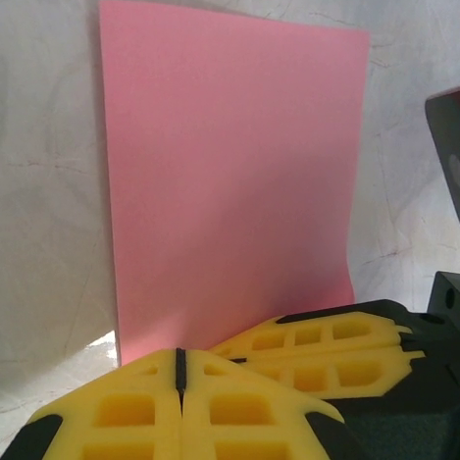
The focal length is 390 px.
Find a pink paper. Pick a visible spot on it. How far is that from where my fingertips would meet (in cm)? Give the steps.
Where the fingertips would meet: pixel (182, 371), depth ≈ 9.3 cm
Pink paper: pixel (233, 111), depth ≈ 10.5 cm
Forward = object depth − fingertip depth = 10.5 − 9.3 = 1.2 cm
Right of the fingertips ≈ 1.4 cm
Down from the fingertips ≈ -6.6 cm
Distance = √(forward² + right² + down²) = √(1.2² + 1.4² + (-6.6)²) = 6.9 cm
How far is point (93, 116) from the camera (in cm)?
8.5
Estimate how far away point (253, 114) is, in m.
0.108
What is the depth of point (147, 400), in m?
0.069
